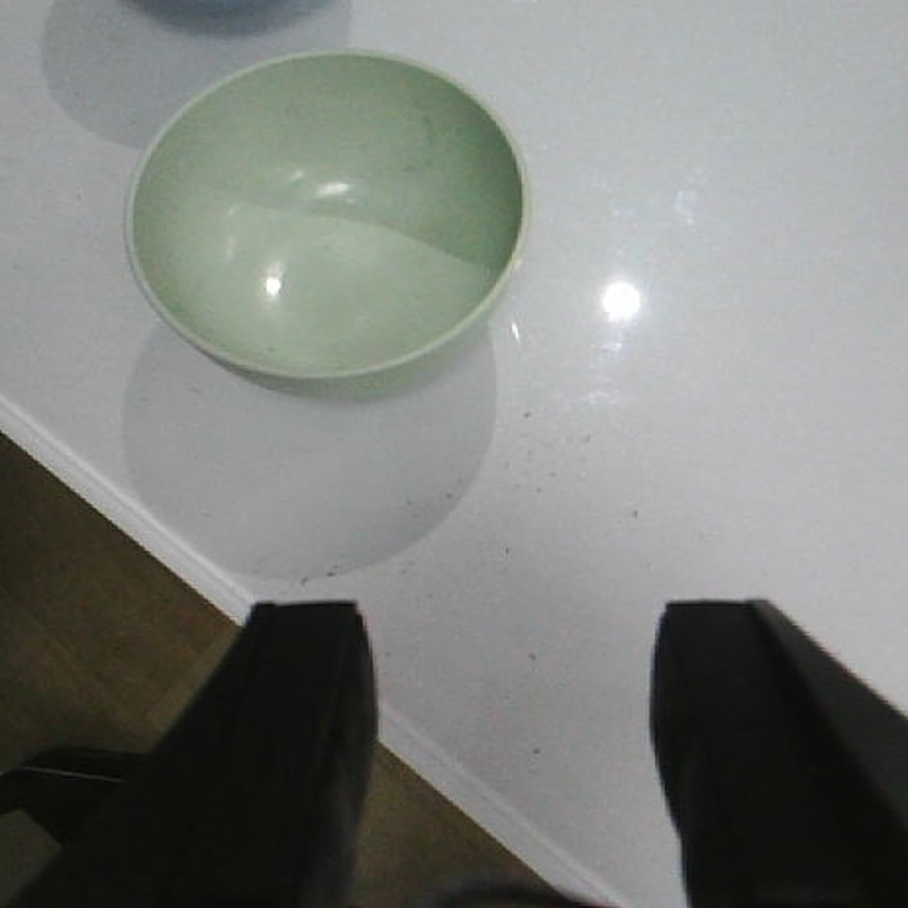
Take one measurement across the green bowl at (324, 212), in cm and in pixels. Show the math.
Actual size ≈ 12.9 cm
Edges: (128, 215), (522, 215)
Size in the image = 522 − 128 = 394 px
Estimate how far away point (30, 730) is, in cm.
105.0
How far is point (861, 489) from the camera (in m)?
0.346
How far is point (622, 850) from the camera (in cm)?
29.4
